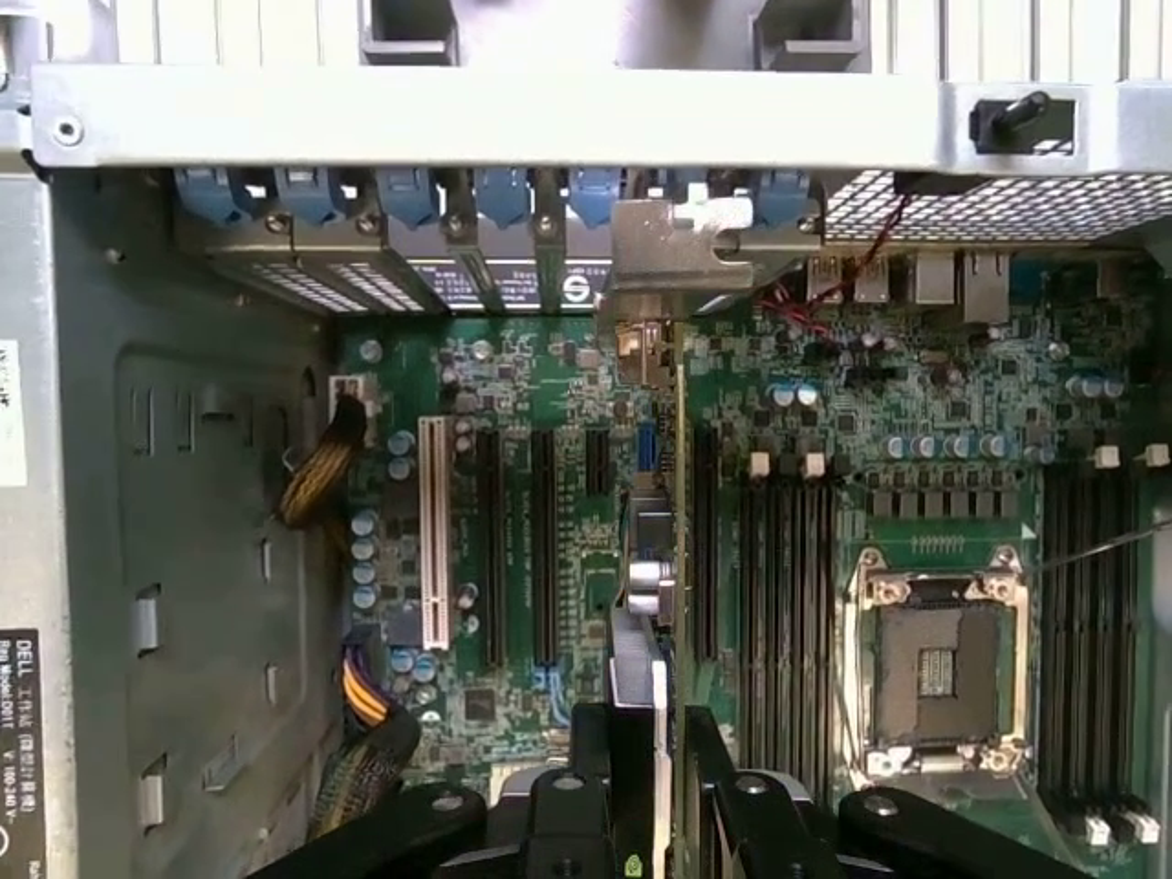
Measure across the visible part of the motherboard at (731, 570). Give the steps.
Actual size ≈ 31.8 cm
Edges: (348, 570), (1147, 570)
Apparent size = 1147 - 348 = 799 px
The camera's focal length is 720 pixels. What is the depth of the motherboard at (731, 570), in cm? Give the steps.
Distance = focal length × actual size / apparent size = 720 × 31.8 / 799 = 28.7 cm
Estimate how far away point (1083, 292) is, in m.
0.284
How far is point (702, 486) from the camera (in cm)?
27.6
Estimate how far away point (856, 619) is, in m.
0.281
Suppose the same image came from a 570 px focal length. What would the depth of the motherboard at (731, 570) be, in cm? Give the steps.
Distance = focal length × actual size / apparent size = 570 × 31.8 / 799 = 22.7 cm
